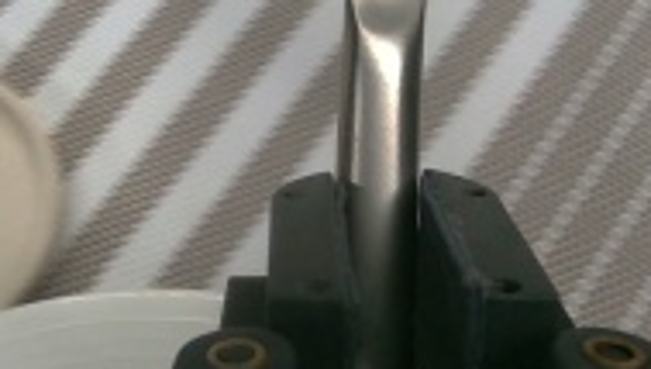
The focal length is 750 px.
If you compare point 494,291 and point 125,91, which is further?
point 125,91

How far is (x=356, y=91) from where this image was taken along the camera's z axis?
110 mm

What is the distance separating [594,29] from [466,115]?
0.134ft

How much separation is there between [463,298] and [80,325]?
0.294 ft

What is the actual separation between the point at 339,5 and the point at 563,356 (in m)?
0.142

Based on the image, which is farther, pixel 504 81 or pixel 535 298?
pixel 504 81

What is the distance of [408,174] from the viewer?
0.345ft

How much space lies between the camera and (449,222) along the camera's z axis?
0.090m

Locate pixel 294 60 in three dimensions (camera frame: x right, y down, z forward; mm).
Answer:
(-8, -32, 193)

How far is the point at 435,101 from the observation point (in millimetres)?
189

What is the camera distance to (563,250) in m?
0.178

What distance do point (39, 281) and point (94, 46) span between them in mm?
62

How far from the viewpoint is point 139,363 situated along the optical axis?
0.466 ft

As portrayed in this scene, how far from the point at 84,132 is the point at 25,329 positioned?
6.2 centimetres

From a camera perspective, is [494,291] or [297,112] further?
[297,112]

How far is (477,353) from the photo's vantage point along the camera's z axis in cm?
7.6

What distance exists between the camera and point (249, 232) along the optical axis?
181mm

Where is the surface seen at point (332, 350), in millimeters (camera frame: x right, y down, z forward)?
(1, 17, 76)

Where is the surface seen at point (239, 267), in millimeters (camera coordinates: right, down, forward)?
(-21, 20, 179)

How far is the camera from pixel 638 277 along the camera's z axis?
0.176 meters

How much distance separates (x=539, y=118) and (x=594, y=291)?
0.143 feet
